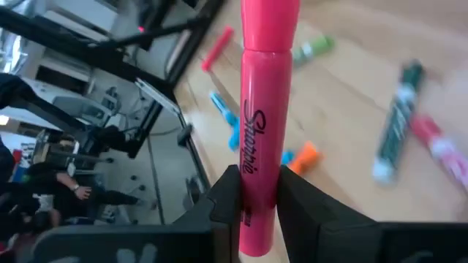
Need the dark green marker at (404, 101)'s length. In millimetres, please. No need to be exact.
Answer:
Roughly 127 mm at its longest.
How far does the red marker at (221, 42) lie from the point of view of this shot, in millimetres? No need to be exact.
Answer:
About 554 mm from the camera.
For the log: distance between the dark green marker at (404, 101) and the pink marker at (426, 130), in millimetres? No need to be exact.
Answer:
About 36 mm, straight-line.
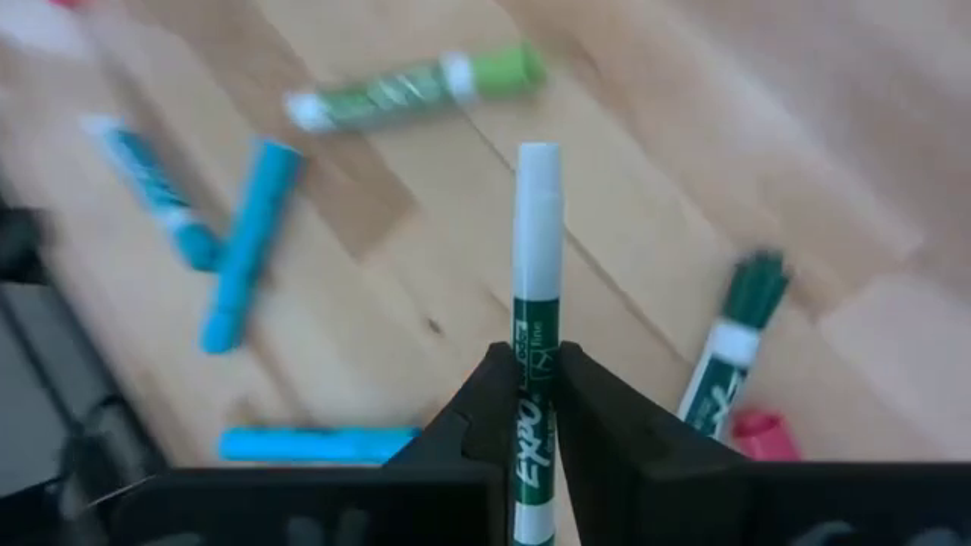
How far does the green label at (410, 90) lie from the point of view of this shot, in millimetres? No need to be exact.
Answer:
About 214 mm from the camera.
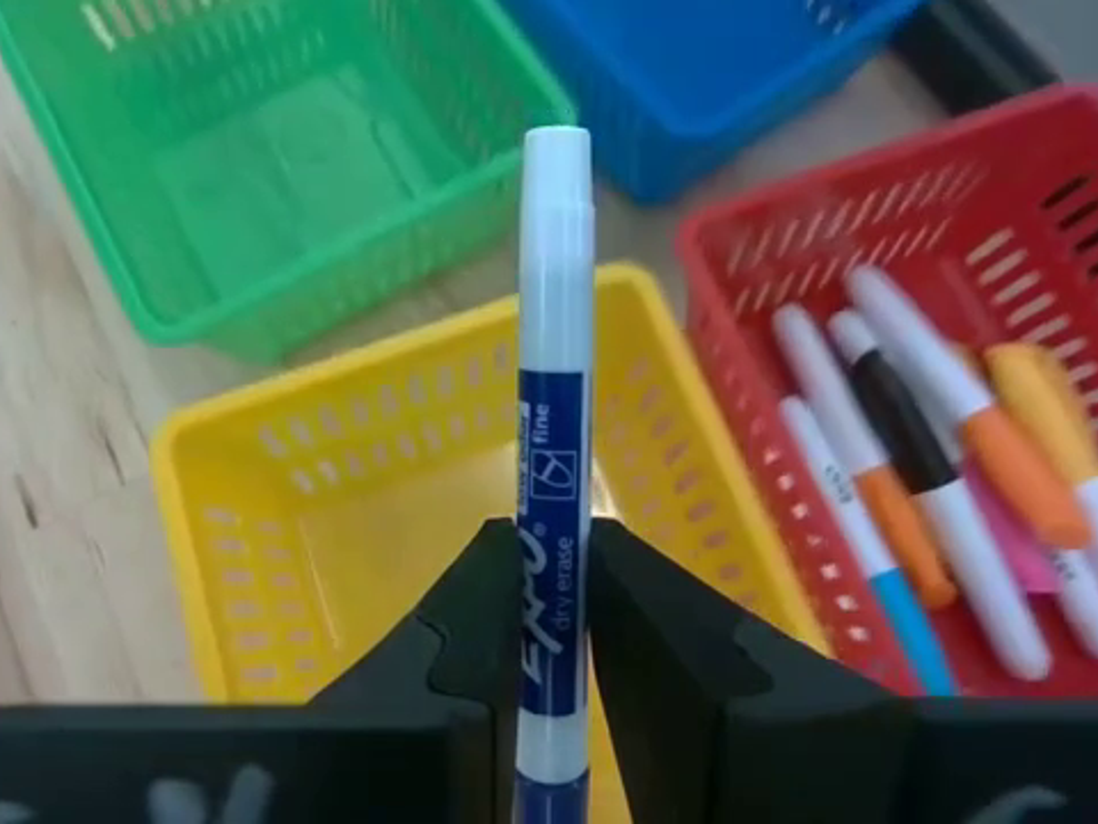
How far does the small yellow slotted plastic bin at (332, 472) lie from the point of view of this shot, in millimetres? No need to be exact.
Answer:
About 190 mm from the camera.
